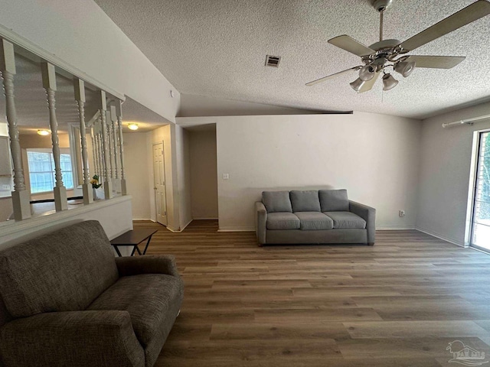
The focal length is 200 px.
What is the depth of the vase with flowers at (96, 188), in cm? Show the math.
Edges: (94, 174), (99, 198)
True size ≈ 34.2 cm
Size in the image = √((99 − 94)² + (198 − 174)²) = 25 px
Distance from the camera = focal length × true size ÷ size in the image = 200 × 34.2 ÷ 25 = 273.6 cm
